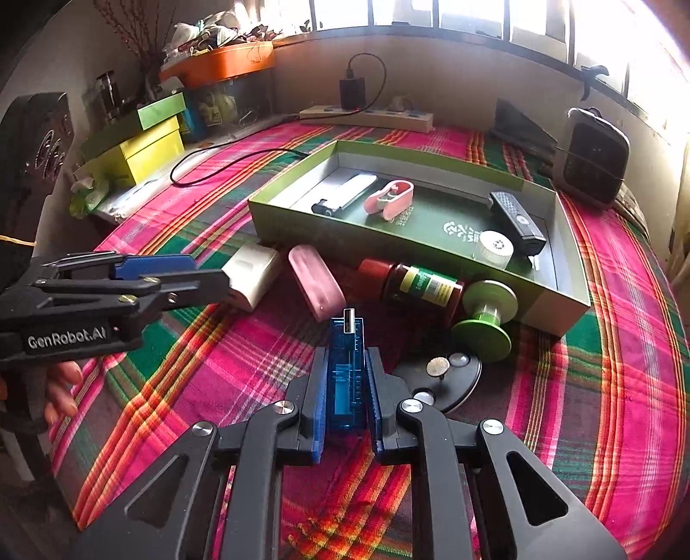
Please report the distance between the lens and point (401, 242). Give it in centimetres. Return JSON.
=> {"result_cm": 14.2}
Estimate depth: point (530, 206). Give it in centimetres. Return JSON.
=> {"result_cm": 20.6}
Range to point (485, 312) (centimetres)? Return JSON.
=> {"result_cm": 12.1}
